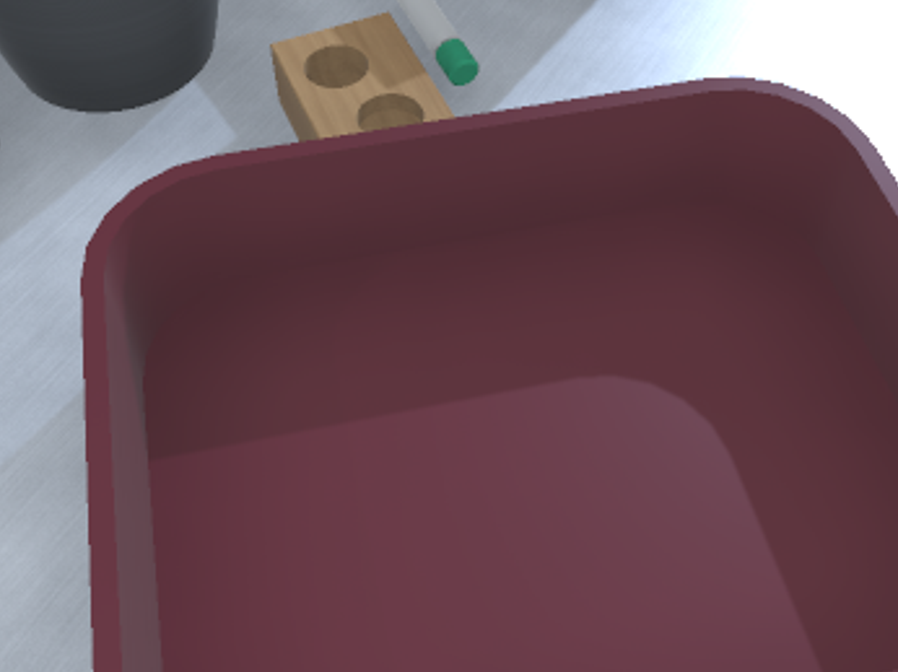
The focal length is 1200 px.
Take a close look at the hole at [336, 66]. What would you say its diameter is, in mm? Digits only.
19

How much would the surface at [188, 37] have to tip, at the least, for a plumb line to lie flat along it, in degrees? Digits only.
10

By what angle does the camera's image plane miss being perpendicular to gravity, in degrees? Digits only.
36

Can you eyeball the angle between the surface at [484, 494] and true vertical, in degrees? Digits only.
90

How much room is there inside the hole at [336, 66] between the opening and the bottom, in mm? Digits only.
10

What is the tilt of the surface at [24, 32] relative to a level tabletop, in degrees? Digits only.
84

